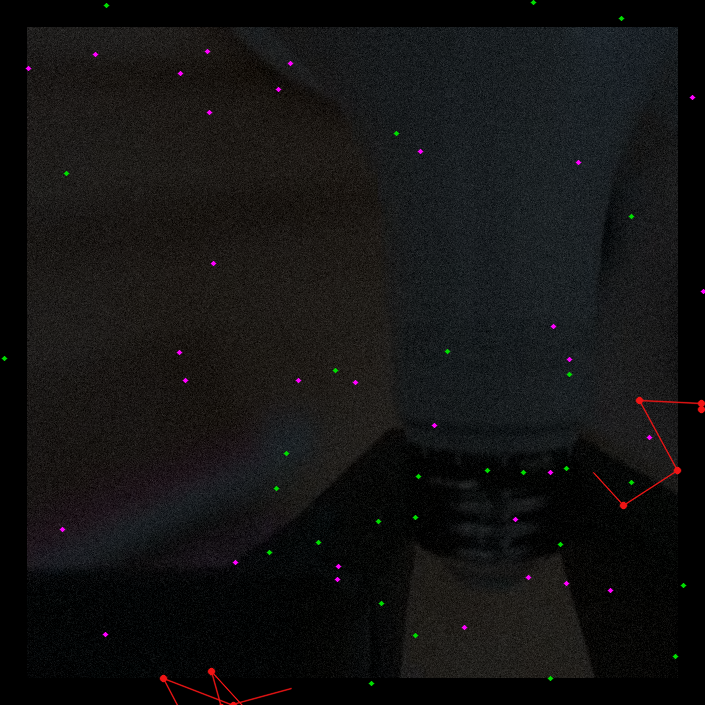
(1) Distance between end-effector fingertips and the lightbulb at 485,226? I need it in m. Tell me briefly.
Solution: Around 0.049 m to the lightbulb at 485,226.
